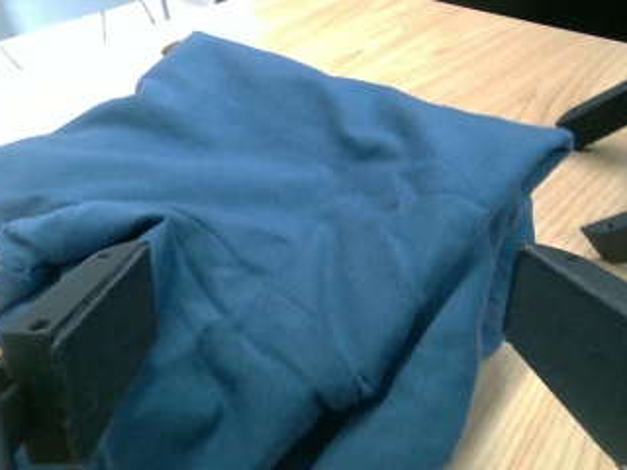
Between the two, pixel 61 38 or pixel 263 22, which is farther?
pixel 61 38

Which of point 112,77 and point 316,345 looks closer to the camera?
point 316,345

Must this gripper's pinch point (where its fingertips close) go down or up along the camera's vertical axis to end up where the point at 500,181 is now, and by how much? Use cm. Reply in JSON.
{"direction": "up", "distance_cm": 2.2}

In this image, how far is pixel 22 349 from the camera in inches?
2.35

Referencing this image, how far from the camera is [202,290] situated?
12.0cm

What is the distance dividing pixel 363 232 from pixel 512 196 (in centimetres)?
4.2

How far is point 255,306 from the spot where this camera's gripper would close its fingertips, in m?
0.02

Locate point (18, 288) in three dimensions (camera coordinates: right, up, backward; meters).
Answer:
(-0.086, -0.016, -0.119)

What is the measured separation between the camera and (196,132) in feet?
0.58

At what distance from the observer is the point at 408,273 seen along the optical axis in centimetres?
11.2

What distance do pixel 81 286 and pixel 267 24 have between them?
1.403 ft

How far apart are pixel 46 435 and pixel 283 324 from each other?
0.191 ft

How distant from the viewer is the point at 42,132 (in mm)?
302

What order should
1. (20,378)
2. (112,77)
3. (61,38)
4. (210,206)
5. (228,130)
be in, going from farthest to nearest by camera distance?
(61,38) > (112,77) > (228,130) > (210,206) > (20,378)

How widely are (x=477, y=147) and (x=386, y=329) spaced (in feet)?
0.20

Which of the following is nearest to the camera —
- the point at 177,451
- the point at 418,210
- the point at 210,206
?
the point at 177,451

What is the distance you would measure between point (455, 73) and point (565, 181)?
141mm

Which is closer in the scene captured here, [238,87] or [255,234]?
[255,234]

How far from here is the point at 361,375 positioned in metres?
0.10

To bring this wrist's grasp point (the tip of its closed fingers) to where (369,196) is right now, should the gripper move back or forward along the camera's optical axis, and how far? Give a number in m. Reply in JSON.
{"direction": "forward", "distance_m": 0.024}

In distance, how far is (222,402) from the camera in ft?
0.33

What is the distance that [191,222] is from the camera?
12.8 cm

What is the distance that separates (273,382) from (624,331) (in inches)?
2.73

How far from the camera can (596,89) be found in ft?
1.04

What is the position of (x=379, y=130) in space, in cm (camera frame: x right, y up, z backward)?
(2.3, 3.7, -15.3)

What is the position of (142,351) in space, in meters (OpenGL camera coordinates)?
(-0.039, -0.027, -0.095)

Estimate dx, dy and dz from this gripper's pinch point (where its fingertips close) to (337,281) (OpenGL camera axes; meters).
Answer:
(0.002, -0.005, -0.005)
